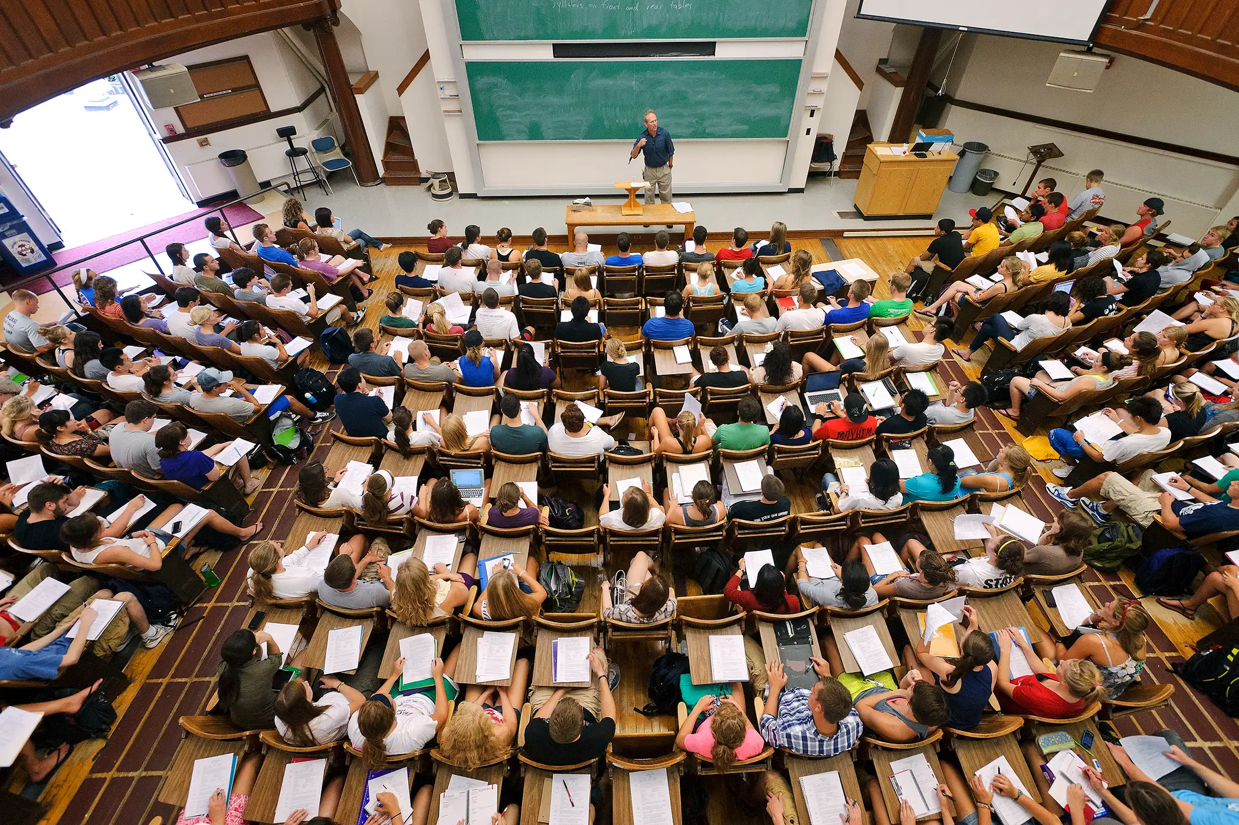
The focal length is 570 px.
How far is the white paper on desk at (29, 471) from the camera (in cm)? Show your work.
Edge pixels: (8, 474), (43, 465)
Actual size: about 31.7 cm
Size in pixels = sqrt((43 - 8)^2 + (474 - 465)^2) = 36 px
Distance = focal length * actual size / size in pixels = 570 * 31.7 / 36 = 501.9 cm
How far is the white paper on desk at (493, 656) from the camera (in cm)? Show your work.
Edge pixels: (495, 631), (495, 680)
Actual size: about 31.0 cm
Size in pixels = 680 - 631 = 49 px
Distance = focal length * actual size / size in pixels = 570 * 31.0 / 49 = 360.6 cm
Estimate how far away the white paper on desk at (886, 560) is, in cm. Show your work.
Edge pixels: (863, 545), (904, 568)
Actual size: about 35.4 cm
Size in pixels = sqrt((904 - 863)^2 + (568 - 545)^2) = 47 px
Distance = focal length * actual size / size in pixels = 570 * 35.4 / 47 = 429.3 cm
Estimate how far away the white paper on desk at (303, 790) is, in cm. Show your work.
Edge pixels: (292, 762), (282, 822)
Actual size: about 34.5 cm
Size in pixels = sqrt((292 - 282)^2 + (822 - 762)^2) = 61 px
Distance = focal length * actual size / size in pixels = 570 * 34.5 / 61 = 322.4 cm
